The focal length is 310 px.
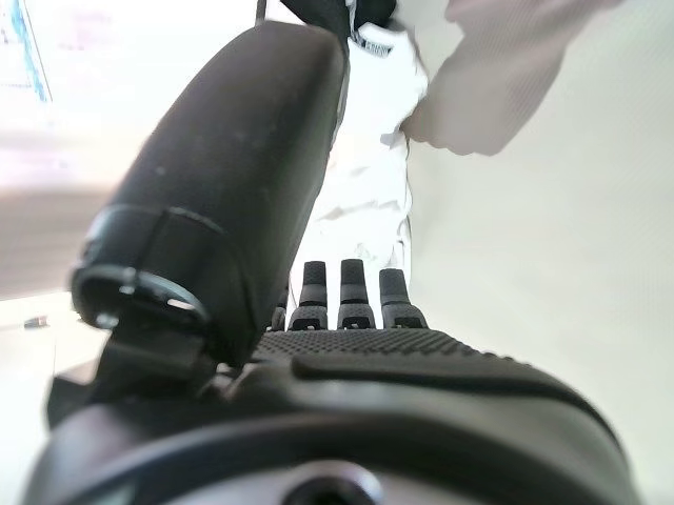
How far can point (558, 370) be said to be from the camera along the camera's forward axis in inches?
11.81

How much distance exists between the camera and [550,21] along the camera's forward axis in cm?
26.5

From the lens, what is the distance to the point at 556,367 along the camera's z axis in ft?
0.987

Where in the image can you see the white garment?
[363,157]

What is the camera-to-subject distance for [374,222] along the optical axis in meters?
0.474

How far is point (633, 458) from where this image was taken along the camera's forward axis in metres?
0.253
